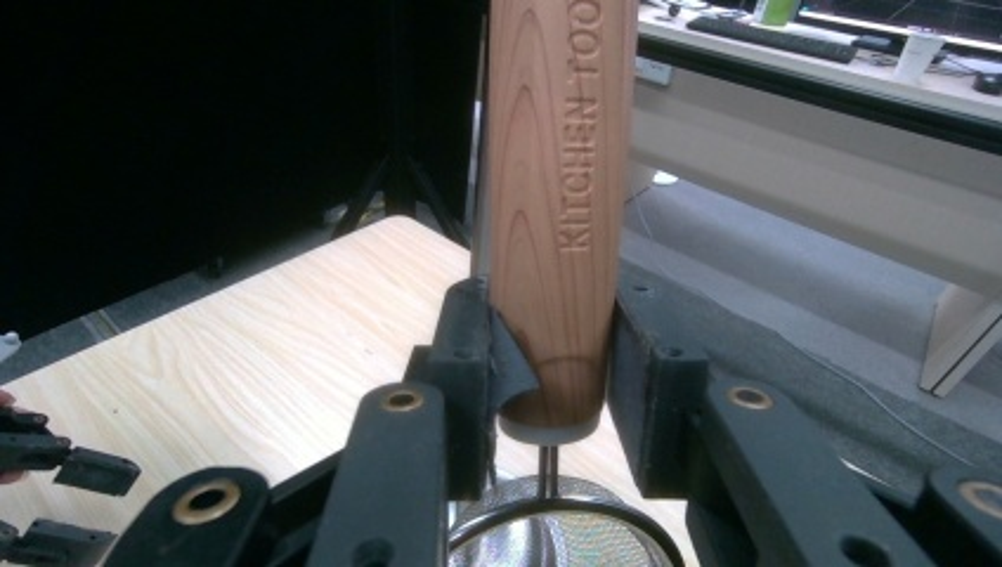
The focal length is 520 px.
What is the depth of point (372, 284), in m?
0.578
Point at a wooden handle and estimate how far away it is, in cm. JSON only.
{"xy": [561, 41], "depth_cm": 7.9}
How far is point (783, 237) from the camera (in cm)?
226.6
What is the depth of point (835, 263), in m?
2.142
